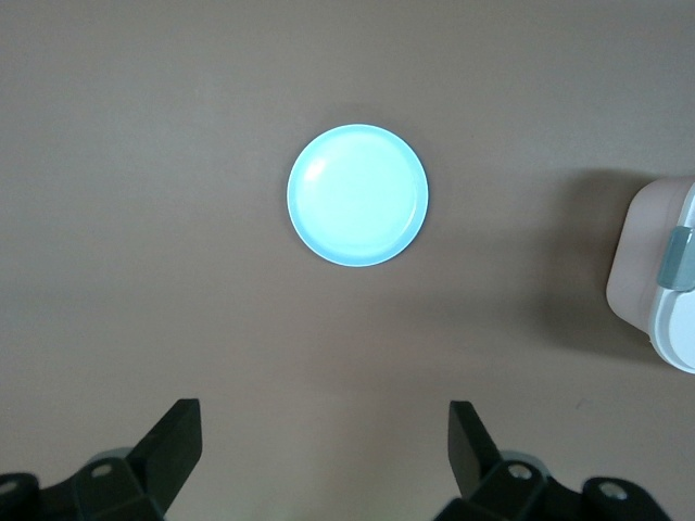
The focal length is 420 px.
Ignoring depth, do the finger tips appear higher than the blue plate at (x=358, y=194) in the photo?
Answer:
nope
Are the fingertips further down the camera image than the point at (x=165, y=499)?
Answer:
nope
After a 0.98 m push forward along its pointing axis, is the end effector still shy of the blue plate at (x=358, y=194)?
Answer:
nope
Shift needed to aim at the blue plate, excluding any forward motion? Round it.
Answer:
0.02 m to the right, then 0.12 m up
